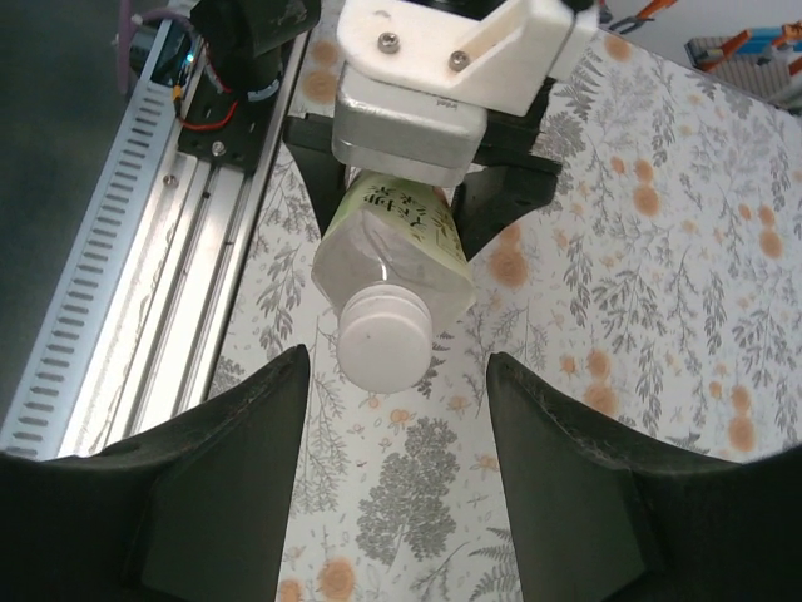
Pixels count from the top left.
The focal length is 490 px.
| the metal rail near <151, 250> side-to-side offset | 21.4 cm left. |
| claw tip to the whitish bottle cap near <385, 341> distance | 0.7 cm. |
| the metal rail near <151, 250> depth | 41.7 cm. |
